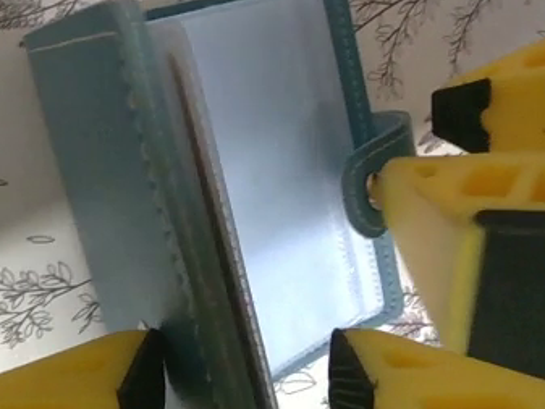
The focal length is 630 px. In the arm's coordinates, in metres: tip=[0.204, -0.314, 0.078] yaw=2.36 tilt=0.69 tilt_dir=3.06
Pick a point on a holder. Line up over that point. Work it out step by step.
Holder: pixel (201, 157)
Where the gripper would land: (250, 355)
Gap right in the image ≈ -0.011 m
Gap up in the image ≈ 0.031 m
Image right, in the arm's axes = (cos(yaw), sin(yaw)) = (cos(2.36), sin(2.36)) = (-0.710, 0.704)
Image up, in the arm's axes = (-sin(yaw), cos(yaw)) = (-0.704, -0.710)
Move = gap right × image right + gap up × image up = -0.011 × (-0.710, 0.704) + 0.031 × (-0.704, -0.710) = (-0.014, -0.030) m
Goal = tip + move = (0.204, -0.314) + (-0.014, -0.030) = (0.190, -0.344) m
Length of the move = √((-0.014)² + (-0.030)²) = 0.033 m
Lined up already (within 0.02 m)? 0.033 ≥ 0.02, so no
